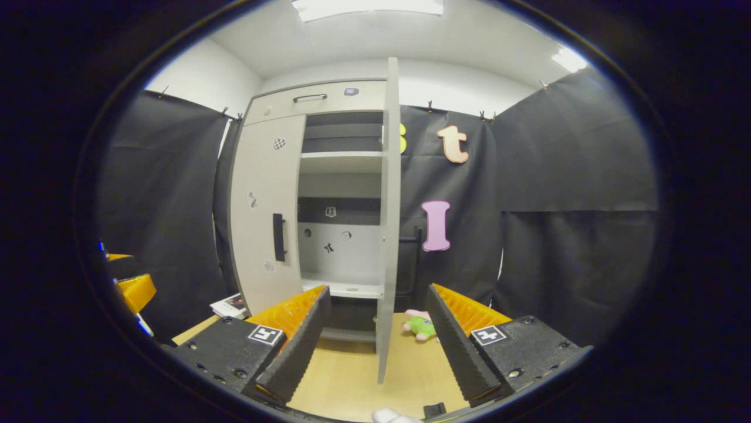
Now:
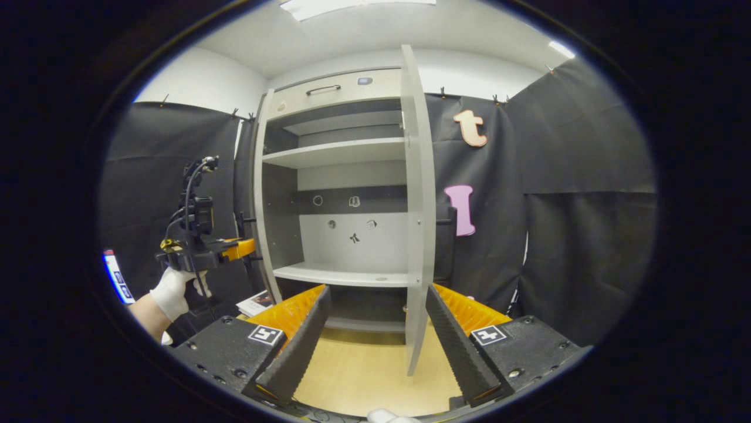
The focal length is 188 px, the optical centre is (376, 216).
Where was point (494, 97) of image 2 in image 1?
[481, 113]
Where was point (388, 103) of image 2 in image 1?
[371, 116]
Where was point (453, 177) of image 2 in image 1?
[431, 193]
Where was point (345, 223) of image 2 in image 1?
[321, 232]
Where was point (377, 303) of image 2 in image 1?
[348, 313]
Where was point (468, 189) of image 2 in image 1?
[445, 205]
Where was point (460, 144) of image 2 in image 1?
[441, 160]
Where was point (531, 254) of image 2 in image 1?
[506, 270]
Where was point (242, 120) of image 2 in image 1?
[230, 119]
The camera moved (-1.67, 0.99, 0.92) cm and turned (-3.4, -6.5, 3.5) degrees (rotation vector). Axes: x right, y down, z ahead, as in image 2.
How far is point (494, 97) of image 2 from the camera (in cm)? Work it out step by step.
Same point in image 1: (481, 113)
Lens distortion: too large to triangulate
Estimated depth ≈ 89.0 cm
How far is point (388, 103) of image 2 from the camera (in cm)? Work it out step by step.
Same point in image 1: (371, 116)
Lens distortion: too large to triangulate
Estimated depth ≈ 48.8 cm
